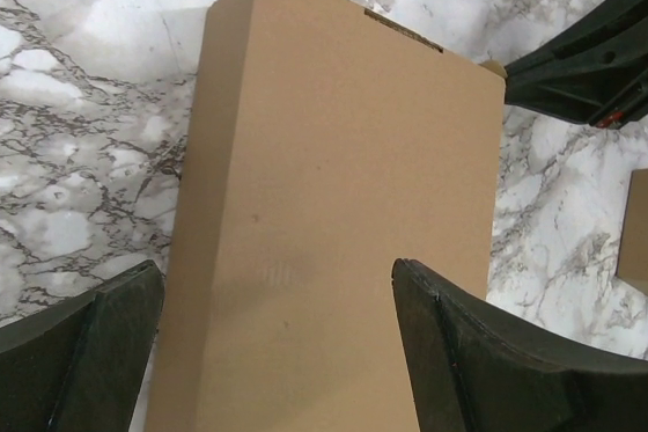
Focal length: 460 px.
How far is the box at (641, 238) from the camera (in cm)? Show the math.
Real size ~ 13.8 cm
Endpoints: (641, 169), (641, 290)
Size in pixels = 290 - 169 = 121 px
Depth = focal length * real size / size in pixels = 460 * 13.8 / 121 = 52.5 cm
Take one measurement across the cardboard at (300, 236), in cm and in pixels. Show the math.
Real size ~ 19.0 cm
Endpoints: (176, 218), (489, 264)
Size in pixels = sqrt((489 - 176)**2 + (264 - 218)**2) = 316 px
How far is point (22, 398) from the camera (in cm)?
7.3
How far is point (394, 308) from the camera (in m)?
0.24
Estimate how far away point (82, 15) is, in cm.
22.0
